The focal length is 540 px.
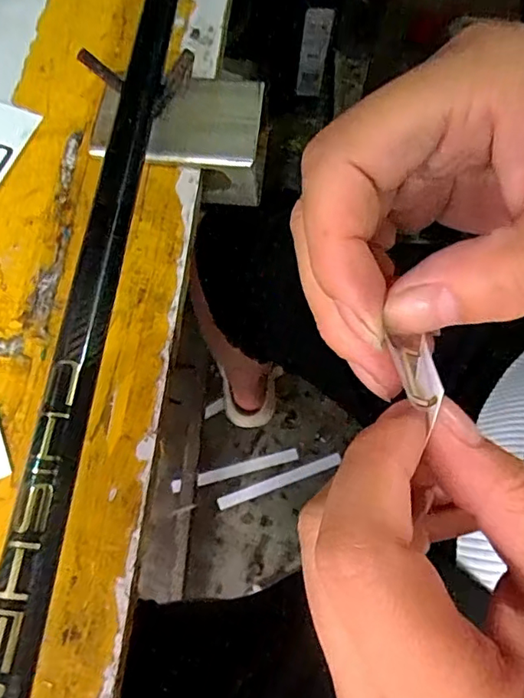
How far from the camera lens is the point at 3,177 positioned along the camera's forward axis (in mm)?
271

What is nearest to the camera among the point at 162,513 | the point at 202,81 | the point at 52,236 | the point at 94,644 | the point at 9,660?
the point at 9,660

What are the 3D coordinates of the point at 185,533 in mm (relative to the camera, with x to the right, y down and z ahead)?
(-121, 290, 840)

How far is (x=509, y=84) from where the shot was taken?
0.11m

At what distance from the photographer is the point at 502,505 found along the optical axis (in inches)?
4.84

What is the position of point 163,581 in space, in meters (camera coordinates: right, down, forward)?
(-0.160, 0.378, 0.870)

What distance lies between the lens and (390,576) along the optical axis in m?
0.10

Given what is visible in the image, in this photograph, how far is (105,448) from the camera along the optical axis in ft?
0.73

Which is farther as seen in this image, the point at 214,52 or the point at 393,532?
the point at 214,52

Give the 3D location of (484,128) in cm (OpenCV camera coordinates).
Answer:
(4.9, -4.9, 11.8)

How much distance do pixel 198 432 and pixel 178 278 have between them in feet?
2.31

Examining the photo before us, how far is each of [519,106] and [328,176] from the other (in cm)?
4.4

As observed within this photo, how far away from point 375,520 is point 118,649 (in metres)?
0.14

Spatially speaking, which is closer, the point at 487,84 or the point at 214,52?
the point at 487,84

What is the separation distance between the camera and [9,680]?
0.533 ft

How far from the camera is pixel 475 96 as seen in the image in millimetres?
115

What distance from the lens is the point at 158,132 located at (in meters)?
0.27

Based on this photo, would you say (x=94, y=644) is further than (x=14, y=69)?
No

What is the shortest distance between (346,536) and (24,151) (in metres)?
0.26

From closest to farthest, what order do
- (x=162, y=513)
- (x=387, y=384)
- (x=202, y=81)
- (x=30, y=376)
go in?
1. (x=387, y=384)
2. (x=30, y=376)
3. (x=202, y=81)
4. (x=162, y=513)

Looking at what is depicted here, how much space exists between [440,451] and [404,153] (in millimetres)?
69

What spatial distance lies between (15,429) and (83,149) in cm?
14.7

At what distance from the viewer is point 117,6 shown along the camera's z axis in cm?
31.4
